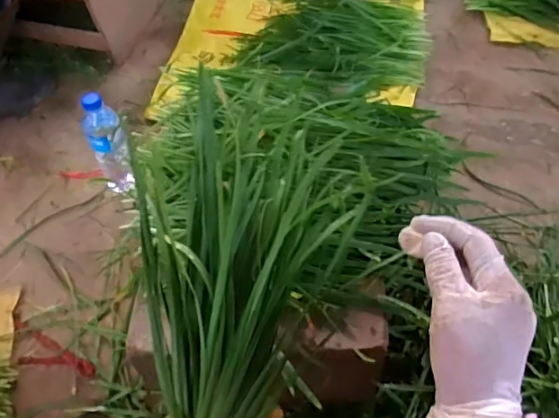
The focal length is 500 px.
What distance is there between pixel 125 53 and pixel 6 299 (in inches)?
25.17

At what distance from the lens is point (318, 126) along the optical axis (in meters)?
0.617

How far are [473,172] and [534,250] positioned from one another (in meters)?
0.197

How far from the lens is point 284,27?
119.2 cm

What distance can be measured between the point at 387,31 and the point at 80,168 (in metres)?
0.703

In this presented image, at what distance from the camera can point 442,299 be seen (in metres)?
0.304

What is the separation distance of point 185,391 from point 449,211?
633 millimetres

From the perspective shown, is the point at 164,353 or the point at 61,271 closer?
the point at 164,353

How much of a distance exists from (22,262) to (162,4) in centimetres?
81.1

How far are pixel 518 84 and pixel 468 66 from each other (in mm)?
119

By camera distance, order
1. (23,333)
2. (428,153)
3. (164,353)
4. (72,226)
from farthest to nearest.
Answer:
(72,226), (23,333), (428,153), (164,353)

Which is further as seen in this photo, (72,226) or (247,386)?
(72,226)

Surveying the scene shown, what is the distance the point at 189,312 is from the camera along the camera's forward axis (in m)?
0.367

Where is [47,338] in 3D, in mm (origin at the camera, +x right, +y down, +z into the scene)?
(-360, 200, 797)

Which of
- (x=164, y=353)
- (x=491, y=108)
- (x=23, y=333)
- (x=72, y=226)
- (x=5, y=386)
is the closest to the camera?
(x=164, y=353)

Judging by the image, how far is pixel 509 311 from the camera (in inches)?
11.37

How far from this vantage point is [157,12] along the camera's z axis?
132.8 centimetres

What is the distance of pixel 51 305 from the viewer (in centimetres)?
83.5

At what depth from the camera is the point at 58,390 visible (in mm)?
753

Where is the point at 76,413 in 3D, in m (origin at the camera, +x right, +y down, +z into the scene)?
(-0.287, 0.290, 0.731)

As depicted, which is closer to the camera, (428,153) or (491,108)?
(428,153)

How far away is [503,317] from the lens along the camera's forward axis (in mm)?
288

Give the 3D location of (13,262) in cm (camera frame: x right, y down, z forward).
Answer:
(-46.7, 9.4, 89.5)
